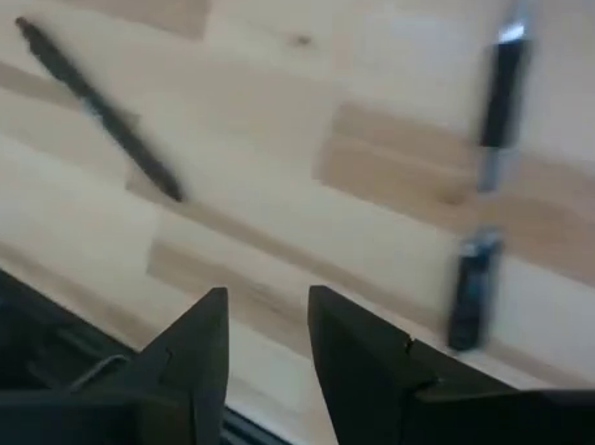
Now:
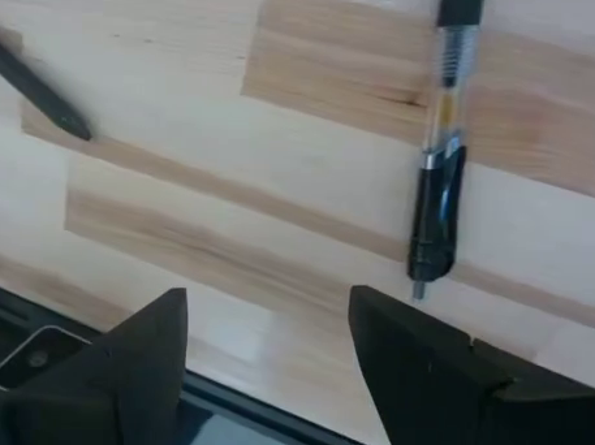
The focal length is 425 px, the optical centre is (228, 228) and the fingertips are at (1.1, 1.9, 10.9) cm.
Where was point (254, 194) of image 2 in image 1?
[316, 262]
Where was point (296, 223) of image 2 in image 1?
[349, 290]
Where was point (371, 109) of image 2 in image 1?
[419, 203]
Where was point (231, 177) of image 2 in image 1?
[297, 245]
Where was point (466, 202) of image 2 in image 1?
[499, 288]
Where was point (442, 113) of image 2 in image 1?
[480, 212]
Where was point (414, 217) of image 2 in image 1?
[455, 296]
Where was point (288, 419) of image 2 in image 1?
out of view
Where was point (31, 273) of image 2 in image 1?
[110, 308]
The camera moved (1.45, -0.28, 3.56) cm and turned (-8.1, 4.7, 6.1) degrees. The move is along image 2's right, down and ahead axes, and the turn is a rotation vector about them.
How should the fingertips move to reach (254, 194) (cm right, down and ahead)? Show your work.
Same point in image 1: (316, 262)
Lens distortion: small
With the camera's turn undone = (316, 262) rotated by (8.1, -4.7, -6.1) degrees = (280, 194)
Shift in x = 280 - 254 = 26 px
Pixels from centre = 280 - 228 = 52 px
Depth = (focal length · move right - pixels from centre · move ahead) / shift = (425 · 1.45 - 52 · 3.56) / 26 = (616.25 - 185.12) / 26 = 431.13 / 26 = 16.6 cm
Right of the camera = (x - centre x) · depth / focal length = (254 - 228) · 16.6 / 425 = 1.0 cm
Down from the camera = (y - centre y) · depth / focal length = (194 - 228) · 16.6 / 425 = -1.3 cm
Offset = (right, down, depth) - fingertips = (1.0, -1.3, 16.6) - (1.1, 1.9, 10.9) = (-0.1, -3.2, 5.7) cm
Is that point where the fingertips would close? no
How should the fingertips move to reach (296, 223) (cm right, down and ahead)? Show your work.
Same point in image 1: (349, 290)
Lens distortion: small
With the camera's turn undone = (349, 290) rotated by (8.1, -4.7, -6.1) degrees = (314, 218)
Shift in x = 314 - 296 = 18 px
Pixels from centre = 314 - 228 = 86 px
Depth = (focal length · move right - pixels from centre · move ahead) / shift = (425 · 1.45 - 86 · 3.56) / 18 = (616.25 - 306.16) / 18 = 310.09 / 18 = 17.2 cm
Right of the camera = (x - centre x) · depth / focal length = (296 - 228) · 17.2 / 425 = 2.8 cm
Down from the camera = (y - centre y) · depth / focal length = (223 - 228) · 17.2 / 425 = -0.2 cm
Offset = (right, down, depth) - fingertips = (2.8, -0.2, 17.2) - (1.1, 1.9, 10.9) = (1.7, -2.1, 6.3) cm
Is that point where the fingertips would close? no
